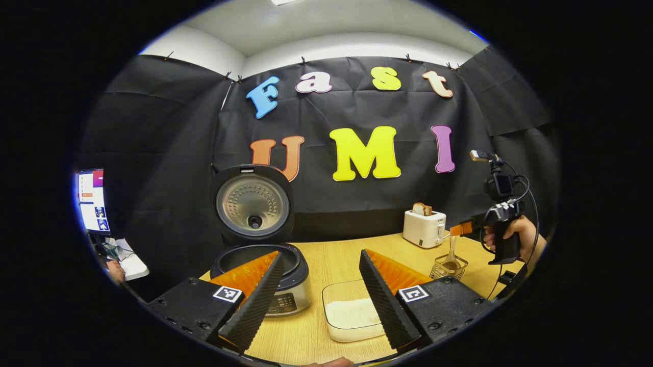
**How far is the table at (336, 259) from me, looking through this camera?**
Depth: 544 millimetres.

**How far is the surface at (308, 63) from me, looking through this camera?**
Depth: 806 millimetres.

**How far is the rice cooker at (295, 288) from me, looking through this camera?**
Depth: 215 millimetres.

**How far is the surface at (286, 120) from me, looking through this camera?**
Depth: 812 millimetres.

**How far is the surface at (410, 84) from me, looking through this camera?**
Depth: 661 millimetres.

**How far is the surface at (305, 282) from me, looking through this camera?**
Depth: 243 millimetres.

